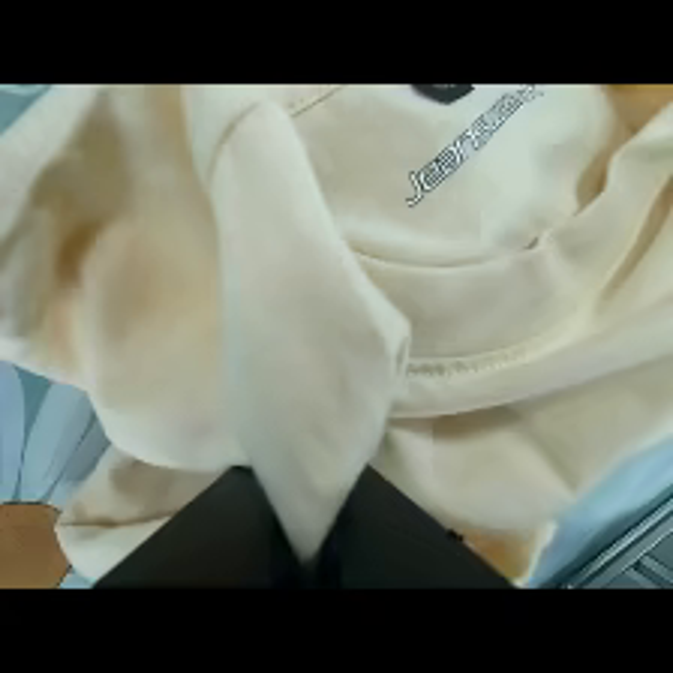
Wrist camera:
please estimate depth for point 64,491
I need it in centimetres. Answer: I'd say 20cm.
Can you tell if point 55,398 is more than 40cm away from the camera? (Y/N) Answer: N.
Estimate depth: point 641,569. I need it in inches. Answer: Roughly 17in from the viewpoint.
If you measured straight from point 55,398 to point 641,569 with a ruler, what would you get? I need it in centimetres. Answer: approx 38cm
